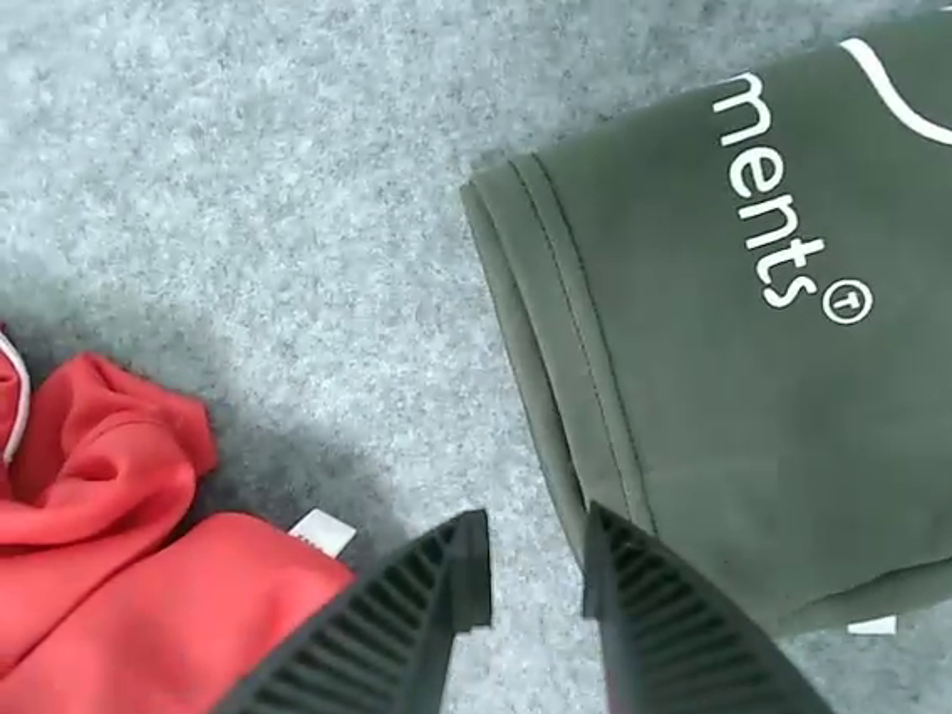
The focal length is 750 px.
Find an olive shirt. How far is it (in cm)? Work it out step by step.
Location: (805, 421)
Endpoints: (759, 69), (893, 614)
Span in the image = sqrt((893 - 759)^2 + (614 - 69)^2) = 561 px
True span ≈ 16.4 cm
Distance from the camera = focal length * true span / span in the image = 750 * 16.4 / 561 = 21.9 cm
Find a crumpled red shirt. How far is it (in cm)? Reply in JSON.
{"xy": [118, 570], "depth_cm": 18.8}
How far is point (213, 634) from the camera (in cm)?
18.6
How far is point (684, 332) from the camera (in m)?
0.22
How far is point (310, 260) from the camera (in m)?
0.22
